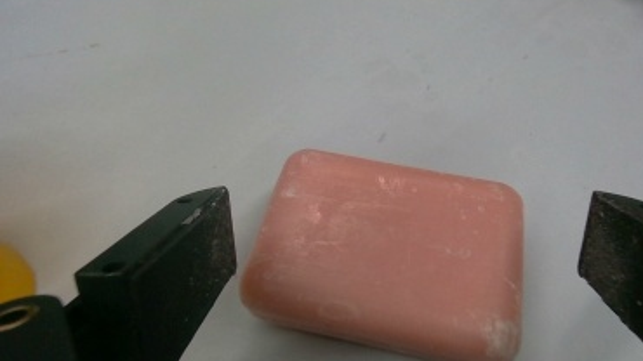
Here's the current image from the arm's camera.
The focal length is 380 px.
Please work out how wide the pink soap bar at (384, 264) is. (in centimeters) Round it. 7
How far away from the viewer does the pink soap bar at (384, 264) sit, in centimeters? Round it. 10
